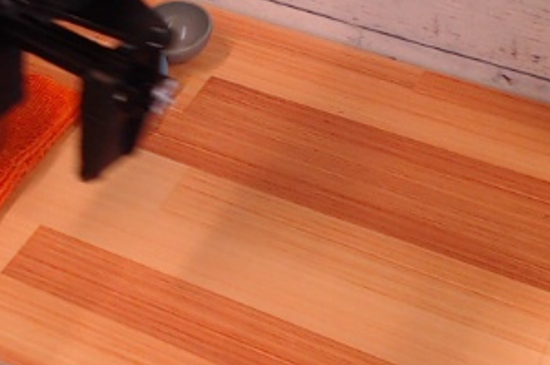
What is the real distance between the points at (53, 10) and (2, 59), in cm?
5.7
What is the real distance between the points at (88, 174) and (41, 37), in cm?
5.1
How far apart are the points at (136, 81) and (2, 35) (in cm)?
6.1
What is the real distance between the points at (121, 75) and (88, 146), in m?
0.033
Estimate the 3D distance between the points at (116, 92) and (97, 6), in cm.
2.9
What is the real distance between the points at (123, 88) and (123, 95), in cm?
0.3
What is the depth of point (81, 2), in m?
0.371
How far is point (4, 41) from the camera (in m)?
0.418
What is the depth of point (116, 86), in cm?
36.9
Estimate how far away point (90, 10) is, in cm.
36.8
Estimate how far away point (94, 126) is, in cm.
38.1
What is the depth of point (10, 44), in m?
0.419
